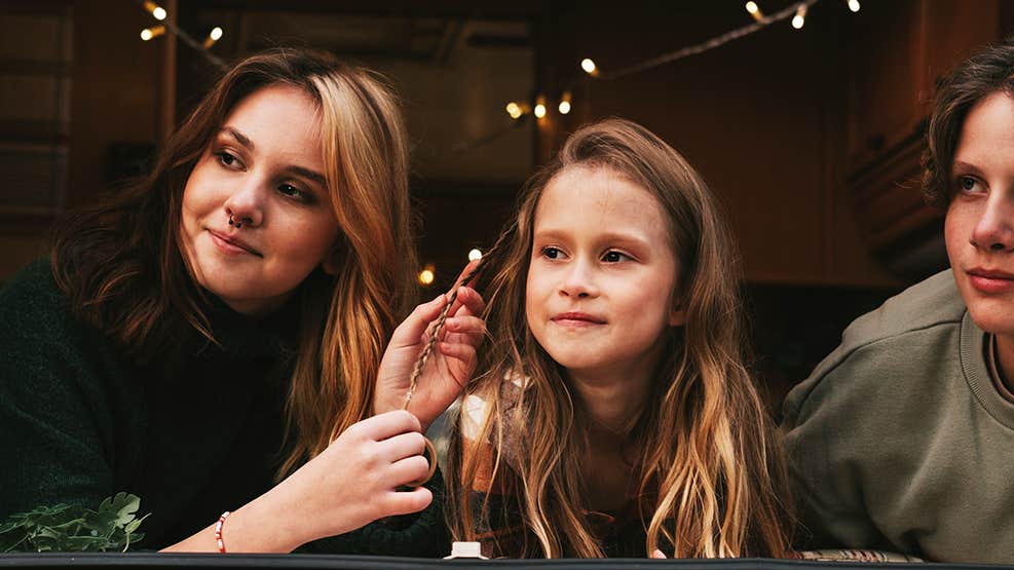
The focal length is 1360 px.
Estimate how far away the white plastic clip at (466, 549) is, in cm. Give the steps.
Opposite edges: (444, 558), (489, 558)
Physical size ≈ 3.2 cm
Apparent size = 489 − 444 = 45 px
Distance from the camera = focal length × physical size / apparent size = 1360 × 3.2 / 45 = 96.7 cm
